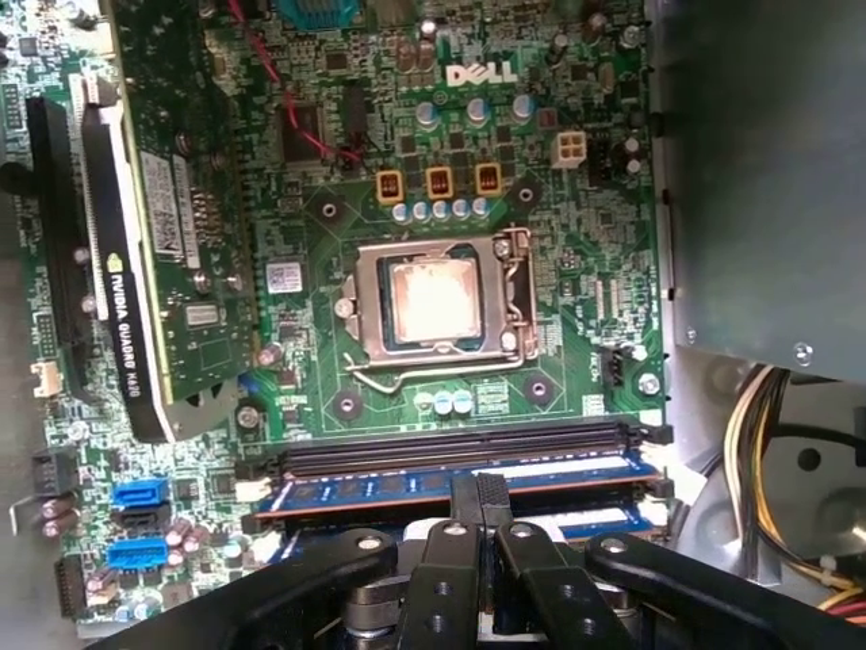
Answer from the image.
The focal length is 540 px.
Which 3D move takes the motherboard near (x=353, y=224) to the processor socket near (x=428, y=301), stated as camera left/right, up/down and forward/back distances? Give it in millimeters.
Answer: 28 to the right, 30 down and 2 back
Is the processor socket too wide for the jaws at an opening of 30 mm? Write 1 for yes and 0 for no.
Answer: 1
